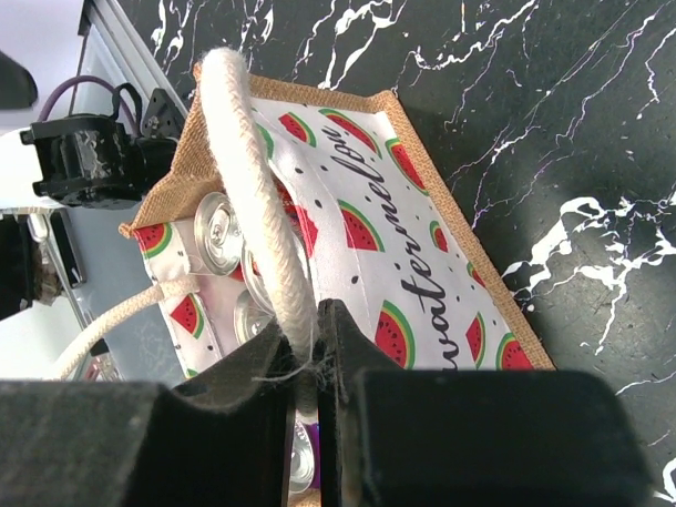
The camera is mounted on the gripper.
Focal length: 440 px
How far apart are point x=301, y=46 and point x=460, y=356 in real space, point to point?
About 27.7 cm.
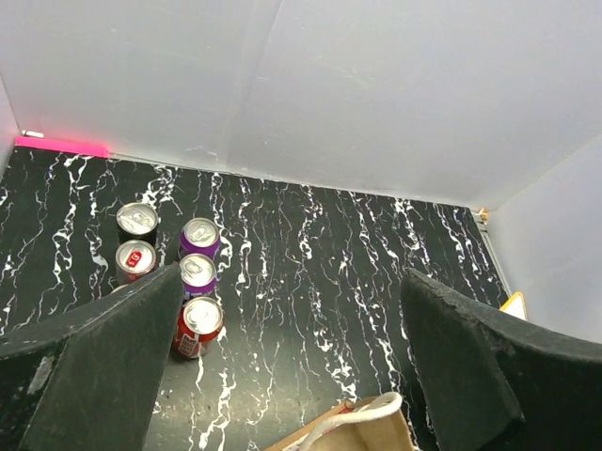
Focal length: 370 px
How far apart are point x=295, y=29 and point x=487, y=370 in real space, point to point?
About 62.5 cm.
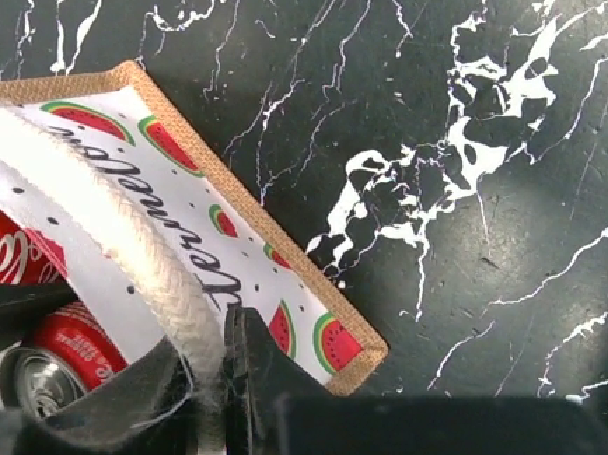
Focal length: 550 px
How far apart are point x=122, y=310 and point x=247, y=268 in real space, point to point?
About 9.0 cm.
